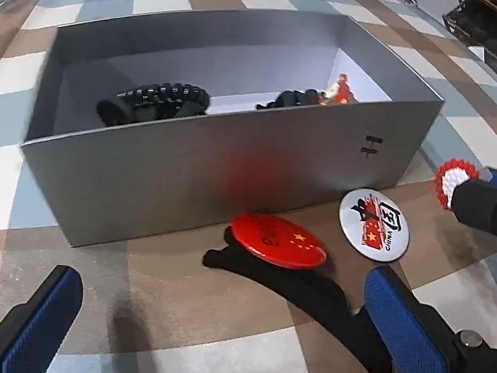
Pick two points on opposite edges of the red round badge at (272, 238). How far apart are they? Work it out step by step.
Real size ≈ 4.1 cm
Edge pixels: (233, 221), (324, 262)
Apparent size = sqrt((324 - 233)^2 + (262 - 221)^2) = 100 px
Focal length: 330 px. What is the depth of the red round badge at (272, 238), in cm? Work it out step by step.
Distance from the camera = focal length * real size / apparent size = 330 * 4.1 / 100 = 13.5 cm
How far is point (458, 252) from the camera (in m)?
0.152
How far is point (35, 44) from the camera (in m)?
0.266
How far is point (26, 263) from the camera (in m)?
0.131
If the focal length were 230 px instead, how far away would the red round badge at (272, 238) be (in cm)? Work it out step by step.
Distance from the camera = focal length * real size / apparent size = 230 * 4.1 / 100 = 9.4 cm
